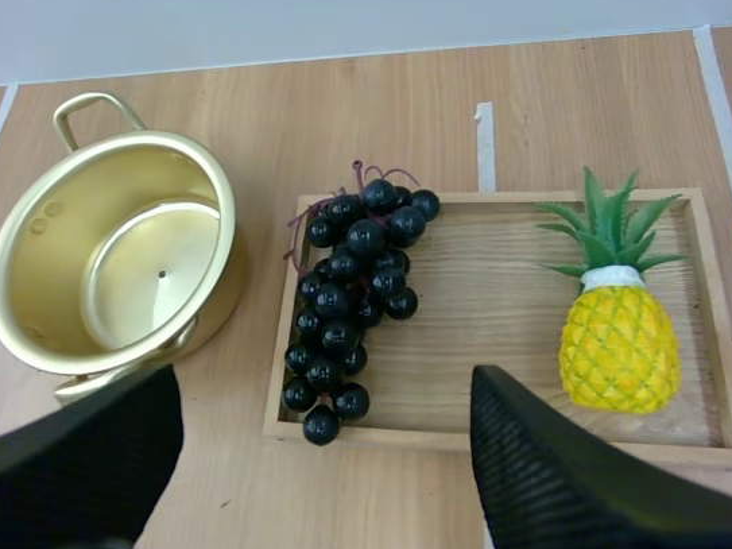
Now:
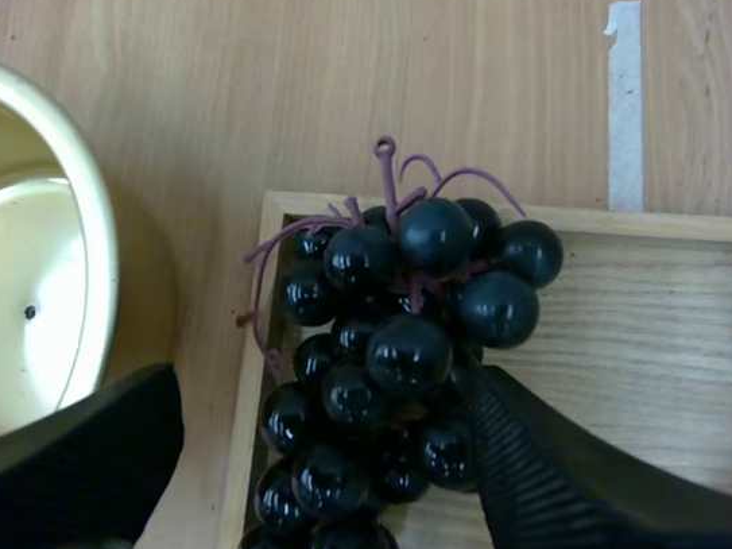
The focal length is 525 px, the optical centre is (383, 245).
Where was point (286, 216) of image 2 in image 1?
[309, 205]
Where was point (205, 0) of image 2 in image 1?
[265, 111]
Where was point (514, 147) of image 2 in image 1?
[429, 174]
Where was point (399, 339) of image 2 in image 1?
[361, 227]
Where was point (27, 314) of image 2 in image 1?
[160, 275]
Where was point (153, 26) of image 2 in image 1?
[235, 125]
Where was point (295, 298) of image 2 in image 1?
[315, 233]
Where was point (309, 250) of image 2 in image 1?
[321, 213]
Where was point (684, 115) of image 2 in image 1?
[515, 154]
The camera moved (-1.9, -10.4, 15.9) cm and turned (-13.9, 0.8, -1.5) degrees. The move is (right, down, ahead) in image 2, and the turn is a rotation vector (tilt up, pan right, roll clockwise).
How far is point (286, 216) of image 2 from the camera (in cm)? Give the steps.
In image 1: (309, 205)
Lens distortion: small
Corrected for the turn = (309, 205) rotated by (13.9, -0.8, 1.5) degrees = (300, 69)
Parallax in y = 69 - 216 = -147 px
Pixels from centre = 69 - 245 = -176 px
Depth = (focal length × move down - pixels from centre × move ahead) / parallax = (525 × (-10.4) - (-176) × 15.9) / (-147) = (-5460 - (-2798.4)) / (-147) = -2661.6 / (-147) = 18.1 cm
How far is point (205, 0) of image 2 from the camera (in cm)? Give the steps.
In image 1: (265, 111)
Lens distortion: small
Corrected for the turn = (265, 111) rotated by (13.9, -0.8, 1.5) degrees = (251, -41)
Parallax in x = 251 - 205 = 46 px
Pixels from centre = 251 - 383 = -132 px
Depth = (focal length × move right - pixels from centre × move ahead) / parallax = (525 × (-1.9) - (-132) × 15.9) / 46 = (-997.5 - (-2098.8)) / 46 = 1101.3 / 46 = 23.9 cm
